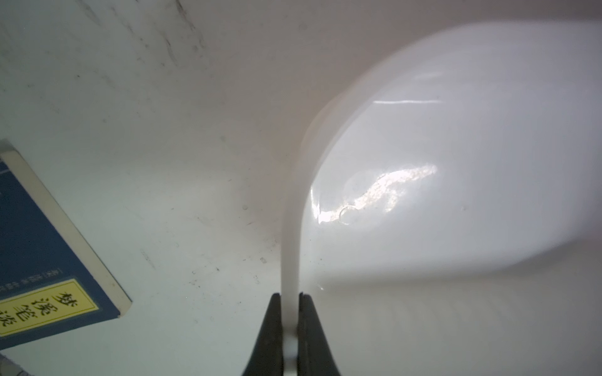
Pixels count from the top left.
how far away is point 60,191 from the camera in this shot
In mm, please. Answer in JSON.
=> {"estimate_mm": 140}
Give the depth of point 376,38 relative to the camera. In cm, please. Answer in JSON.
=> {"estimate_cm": 11.2}
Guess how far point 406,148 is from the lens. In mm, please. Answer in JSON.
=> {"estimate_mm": 120}
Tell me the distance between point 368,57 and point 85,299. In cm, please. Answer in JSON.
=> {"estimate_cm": 25.5}
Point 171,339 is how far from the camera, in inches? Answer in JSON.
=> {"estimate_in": 7.7}
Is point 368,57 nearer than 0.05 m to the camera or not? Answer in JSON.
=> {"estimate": false}
